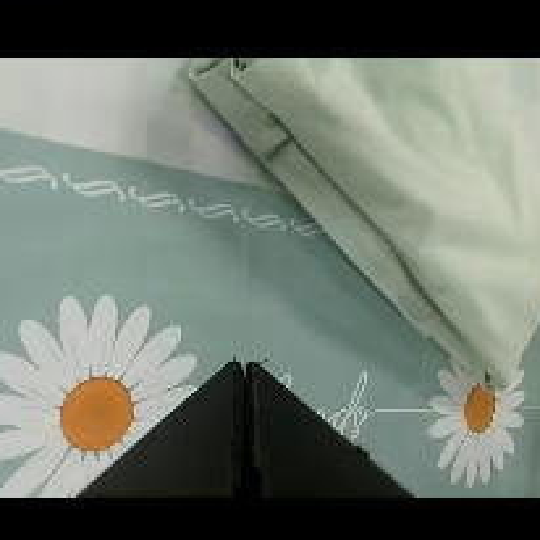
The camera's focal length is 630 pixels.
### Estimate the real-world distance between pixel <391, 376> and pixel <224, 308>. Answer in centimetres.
14.4 cm

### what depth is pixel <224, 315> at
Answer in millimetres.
352 mm

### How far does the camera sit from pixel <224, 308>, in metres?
0.352 m

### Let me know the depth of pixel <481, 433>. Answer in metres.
0.490 m

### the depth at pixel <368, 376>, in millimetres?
418 mm

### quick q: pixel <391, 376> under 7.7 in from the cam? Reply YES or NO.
NO

